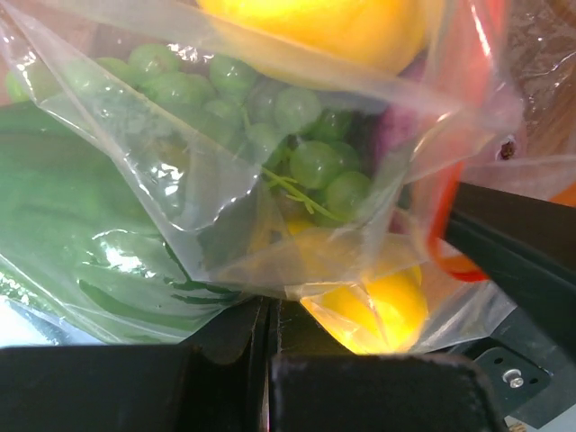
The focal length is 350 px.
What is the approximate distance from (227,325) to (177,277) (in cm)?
3.5

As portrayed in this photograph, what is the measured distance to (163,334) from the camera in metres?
0.122

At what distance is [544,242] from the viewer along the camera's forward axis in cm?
7.7

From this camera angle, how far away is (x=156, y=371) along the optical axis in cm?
3.2

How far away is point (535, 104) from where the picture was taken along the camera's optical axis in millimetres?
172

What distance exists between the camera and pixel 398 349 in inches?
5.93

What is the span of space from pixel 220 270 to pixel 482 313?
7.84 inches

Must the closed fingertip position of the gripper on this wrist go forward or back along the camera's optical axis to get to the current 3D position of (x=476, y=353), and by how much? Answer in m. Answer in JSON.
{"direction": "forward", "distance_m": 0.097}

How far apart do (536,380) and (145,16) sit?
337mm

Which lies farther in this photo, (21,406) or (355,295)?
(355,295)

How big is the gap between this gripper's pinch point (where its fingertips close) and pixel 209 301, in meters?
0.038

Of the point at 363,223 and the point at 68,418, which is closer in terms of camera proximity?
the point at 68,418

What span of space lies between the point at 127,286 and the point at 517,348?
0.262 m

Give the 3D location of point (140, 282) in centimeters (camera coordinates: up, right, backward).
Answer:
(-2.1, -5.0, -11.4)

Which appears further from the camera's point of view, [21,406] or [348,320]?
[348,320]

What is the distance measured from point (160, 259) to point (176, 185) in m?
0.024

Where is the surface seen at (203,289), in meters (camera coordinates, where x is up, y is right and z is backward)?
(-0.023, -0.029, -0.115)

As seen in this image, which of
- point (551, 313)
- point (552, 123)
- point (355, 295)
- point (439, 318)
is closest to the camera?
point (551, 313)

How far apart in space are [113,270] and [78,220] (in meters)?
0.020

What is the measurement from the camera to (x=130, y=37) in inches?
5.31

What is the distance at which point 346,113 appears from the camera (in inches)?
5.27

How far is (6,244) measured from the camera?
0.114m

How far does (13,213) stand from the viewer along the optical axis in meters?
0.113

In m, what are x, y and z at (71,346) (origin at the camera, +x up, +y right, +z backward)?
(-0.012, -0.021, -0.033)

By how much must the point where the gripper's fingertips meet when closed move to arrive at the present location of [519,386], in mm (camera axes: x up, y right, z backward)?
(-102, 179, -114)

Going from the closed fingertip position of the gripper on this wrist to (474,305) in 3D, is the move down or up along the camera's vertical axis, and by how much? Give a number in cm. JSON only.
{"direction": "down", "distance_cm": 3.4}

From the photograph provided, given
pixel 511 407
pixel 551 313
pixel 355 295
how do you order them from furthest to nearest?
pixel 511 407, pixel 355 295, pixel 551 313
